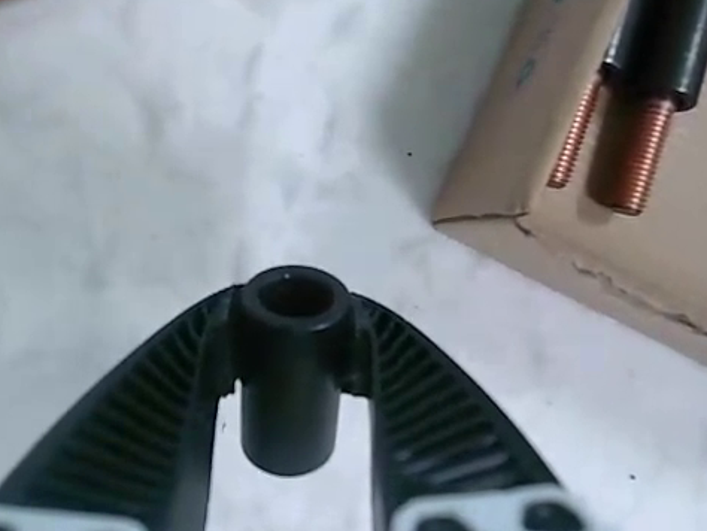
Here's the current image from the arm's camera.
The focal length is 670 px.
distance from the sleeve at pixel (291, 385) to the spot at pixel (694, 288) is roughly 11.6 cm
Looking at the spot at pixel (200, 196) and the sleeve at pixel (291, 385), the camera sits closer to the sleeve at pixel (291, 385).
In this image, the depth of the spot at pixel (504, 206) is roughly 12.7 cm.
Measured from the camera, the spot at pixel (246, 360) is 12.2 cm away.
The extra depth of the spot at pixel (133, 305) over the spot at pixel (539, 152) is 3.4 cm.
